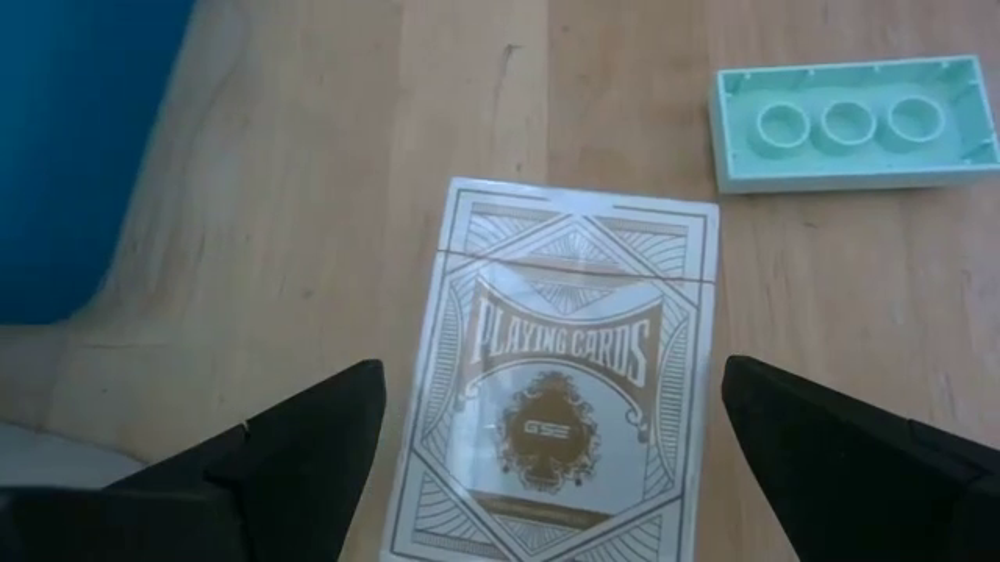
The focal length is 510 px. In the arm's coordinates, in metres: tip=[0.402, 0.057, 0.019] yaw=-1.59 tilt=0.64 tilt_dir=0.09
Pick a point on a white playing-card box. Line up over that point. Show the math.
White playing-card box: at (557, 367)
Going straight down, the gripper lands at: (550, 384)
Error right in the picture ≈ 0.002 m
Error up in the picture ≈ 0.004 m
Picture right, in the arm's axes = (cos(yaw), sin(yaw)) = (cos(-1.59), sin(-1.59)) = (-0.019, -1.000)
Picture up, in the arm's axes = (-sin(yaw), cos(yaw)) = (1.000, -0.019)
Move = error right × picture right + error up × picture up = 0.002 × (-0.019, -1.000) + 0.004 × (1.000, -0.019) = (0.004, -0.002) m
New position = tip + move = (0.402, 0.057) + (0.004, -0.002) = (0.406, 0.055) m
Length of the move = √(0.004² + (-0.002)²) = 0.004 m
Already lined up (within 0.02 m)? 0.004 < 0.02, so yes
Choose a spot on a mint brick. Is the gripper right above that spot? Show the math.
Mint brick: at (852, 127)
Going straight down, the gripper lands at: (550, 384)
Error right in the picture ≈ 0.079 m
Error up in the picture ≈ 0.064 m
Picture right, in the arm's axes = (cos(yaw), sin(yaw)) = (cos(-1.59), sin(-1.59)) = (-0.019, -1.000)
Picture up, in the arm's axes = (-sin(yaw), cos(yaw)) = (1.000, -0.019)
Move = error right × picture right + error up × picture up = 0.079 × (-0.019, -1.000) + 0.064 × (1.000, -0.019) = (0.062, -0.080) m
New position = tip + move = (0.402, 0.057) + (0.062, -0.080) = (0.464, -0.023) m
Length of the move = √(0.062² + (-0.080)²) = 0.101 m
Lined up (within 0.02 m)? 0.101 ≥ 0.02, so no
